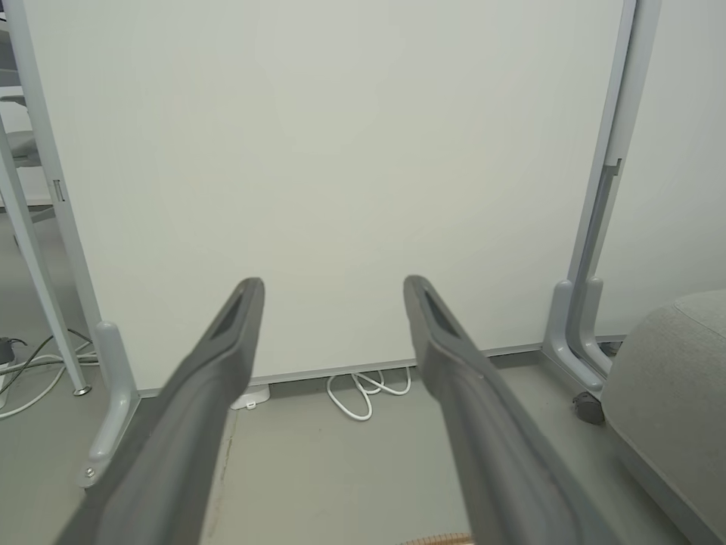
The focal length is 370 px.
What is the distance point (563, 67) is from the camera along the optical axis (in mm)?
649

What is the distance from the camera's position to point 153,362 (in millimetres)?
729

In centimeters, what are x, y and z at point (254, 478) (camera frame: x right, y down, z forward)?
(-19.4, 37.0, 65.9)

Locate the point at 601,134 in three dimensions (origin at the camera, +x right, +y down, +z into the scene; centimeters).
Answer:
(46.0, -26.7, 71.4)

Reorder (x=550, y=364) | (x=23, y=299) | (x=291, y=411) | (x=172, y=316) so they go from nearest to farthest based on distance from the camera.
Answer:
1. (x=172, y=316)
2. (x=291, y=411)
3. (x=550, y=364)
4. (x=23, y=299)

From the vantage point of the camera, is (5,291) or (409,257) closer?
(409,257)

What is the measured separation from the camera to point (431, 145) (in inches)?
26.00

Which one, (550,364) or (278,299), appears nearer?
(278,299)

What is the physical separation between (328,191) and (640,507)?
0.742 meters

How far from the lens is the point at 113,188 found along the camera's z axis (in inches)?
23.02

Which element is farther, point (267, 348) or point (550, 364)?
point (550, 364)

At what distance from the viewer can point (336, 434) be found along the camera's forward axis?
0.754 metres

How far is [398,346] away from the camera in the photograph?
2.705 feet

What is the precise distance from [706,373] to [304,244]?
0.612 m

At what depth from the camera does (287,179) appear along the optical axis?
0.635 metres

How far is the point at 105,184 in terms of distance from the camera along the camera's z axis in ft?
1.902

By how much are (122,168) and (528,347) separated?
0.923 m

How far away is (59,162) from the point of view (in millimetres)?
553

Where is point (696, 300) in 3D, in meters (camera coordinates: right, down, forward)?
(0.492, 0.042, 0.552)

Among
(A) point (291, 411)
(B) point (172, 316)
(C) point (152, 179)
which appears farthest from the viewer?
(A) point (291, 411)

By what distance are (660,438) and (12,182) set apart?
1200mm

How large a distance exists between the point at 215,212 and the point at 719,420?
2.520 feet

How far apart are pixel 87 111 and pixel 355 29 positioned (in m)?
0.437
